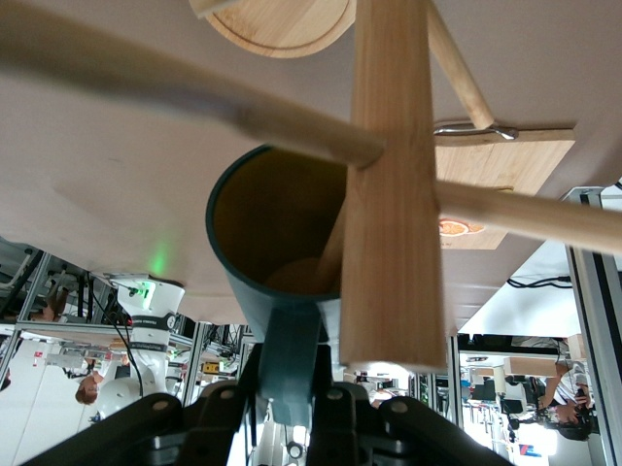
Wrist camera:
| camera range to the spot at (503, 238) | 69.8 cm |
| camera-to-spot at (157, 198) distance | 65.1 cm |
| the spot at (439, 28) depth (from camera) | 16.0 cm |
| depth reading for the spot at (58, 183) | 62.3 cm |
